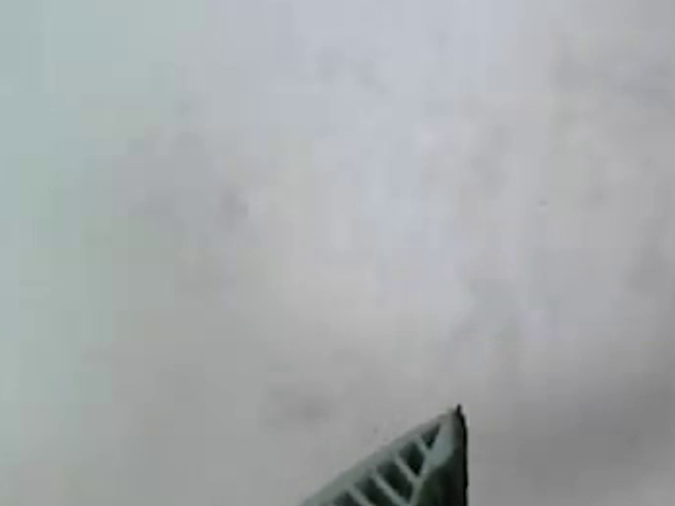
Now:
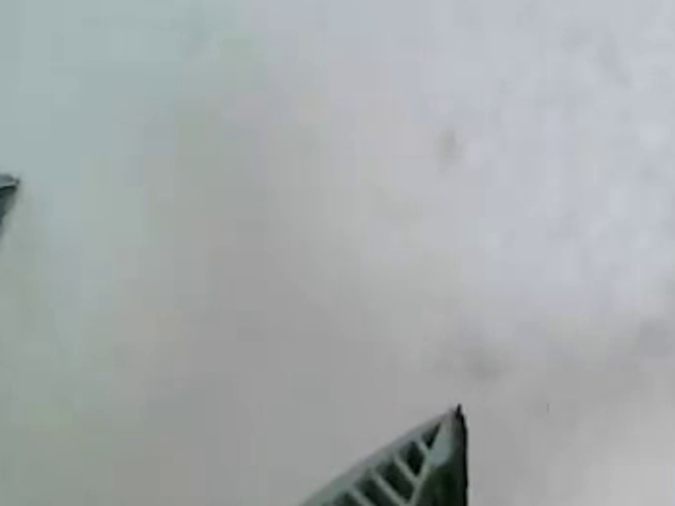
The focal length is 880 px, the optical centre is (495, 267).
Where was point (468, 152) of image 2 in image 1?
[253, 201]
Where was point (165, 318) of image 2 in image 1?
[0, 445]
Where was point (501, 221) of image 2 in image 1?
[299, 260]
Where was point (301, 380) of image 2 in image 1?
[142, 469]
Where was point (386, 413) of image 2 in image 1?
[231, 477]
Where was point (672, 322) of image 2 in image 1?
[480, 312]
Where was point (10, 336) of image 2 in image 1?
out of view
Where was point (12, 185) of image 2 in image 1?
out of view
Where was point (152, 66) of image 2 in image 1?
out of view
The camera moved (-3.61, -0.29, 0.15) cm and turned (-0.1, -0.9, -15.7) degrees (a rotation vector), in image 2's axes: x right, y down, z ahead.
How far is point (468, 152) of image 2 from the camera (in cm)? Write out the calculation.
Match in image 1: (253, 201)
Lens distortion: small
Without the rotation = (253, 201) rotated by (0.1, 0.9, 15.7) degrees = (295, 139)
Shift in x = 295 - 468 = -173 px
Pixels from centre = 295 - 495 = -200 px
Depth = (focal length · move right - pixels from centre · move ahead) / shift = (880 · (-3.61) - (-200) · 0.15) / (-173) = (-3176.8 - (-30)) / (-173) = -3146.8 / (-173) = 18.2 cm
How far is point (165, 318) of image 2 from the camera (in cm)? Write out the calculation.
Match in image 1: (0, 445)
Lens distortion: small
Without the rotation = (0, 445) rotated by (0.1, 0.9, 15.7) degrees = (-11, 304)
Shift in x = -11 - 165 = -176 px
Pixels from centre = -11 - 495 = -506 px
Depth = (focal length · move right - pixels from centre · move ahead) / shift = (880 · (-3.61) - (-506) · 0.15) / (-176) = (-3176.8 - (-75.9)) / (-176) = -3100.9 / (-176) = 17.6 cm
